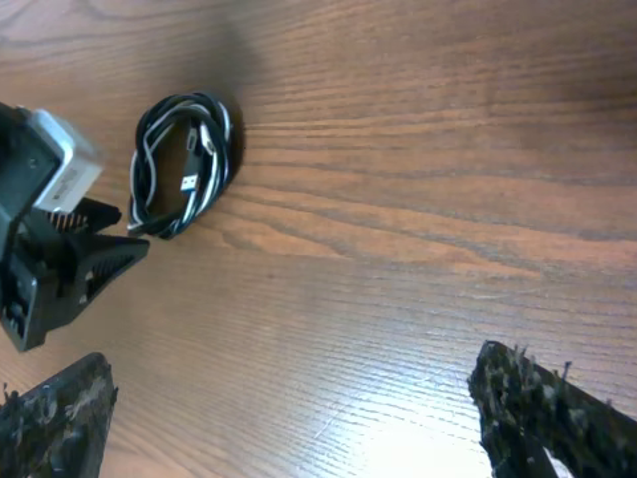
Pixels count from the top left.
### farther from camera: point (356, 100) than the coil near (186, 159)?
nope

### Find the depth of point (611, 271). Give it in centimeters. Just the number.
21.0

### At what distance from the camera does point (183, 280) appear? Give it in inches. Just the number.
13.4

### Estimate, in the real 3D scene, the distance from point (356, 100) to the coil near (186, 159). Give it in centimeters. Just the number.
15.0

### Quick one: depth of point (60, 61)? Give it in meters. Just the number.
0.456

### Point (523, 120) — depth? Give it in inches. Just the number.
9.1

